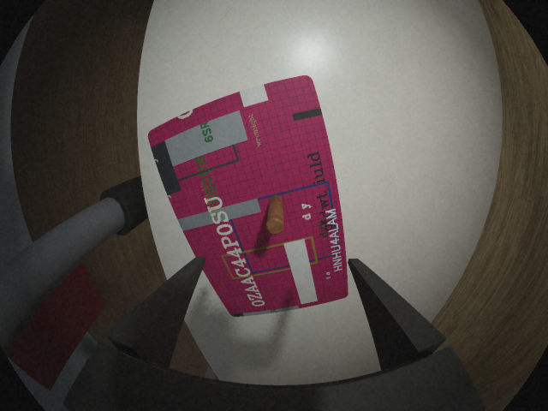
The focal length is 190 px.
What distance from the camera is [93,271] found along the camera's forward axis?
134.8 centimetres

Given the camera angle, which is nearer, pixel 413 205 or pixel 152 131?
pixel 152 131

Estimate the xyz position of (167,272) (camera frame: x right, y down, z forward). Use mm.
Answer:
(-209, 132, 319)

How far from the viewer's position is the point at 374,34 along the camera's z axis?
0.558ft

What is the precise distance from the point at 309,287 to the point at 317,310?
0.076 meters

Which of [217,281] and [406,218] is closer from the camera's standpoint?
[406,218]

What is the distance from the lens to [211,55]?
19.2cm

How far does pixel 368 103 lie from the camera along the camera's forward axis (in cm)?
21.1

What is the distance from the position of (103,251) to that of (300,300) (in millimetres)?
1869

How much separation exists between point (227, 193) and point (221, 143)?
0.069 m

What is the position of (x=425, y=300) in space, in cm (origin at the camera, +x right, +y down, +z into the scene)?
(40.2, 25.2, 35.2)

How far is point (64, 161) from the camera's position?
3.043 feet

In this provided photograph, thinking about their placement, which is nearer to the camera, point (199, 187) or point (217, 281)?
point (199, 187)

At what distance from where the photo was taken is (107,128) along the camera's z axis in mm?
867

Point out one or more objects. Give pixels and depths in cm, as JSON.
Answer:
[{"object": "cylinder", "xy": [275, 216], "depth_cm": 19.3}]

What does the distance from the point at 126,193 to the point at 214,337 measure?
0.401m

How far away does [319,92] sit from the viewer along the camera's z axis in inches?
8.29

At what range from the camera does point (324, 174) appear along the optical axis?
248 mm
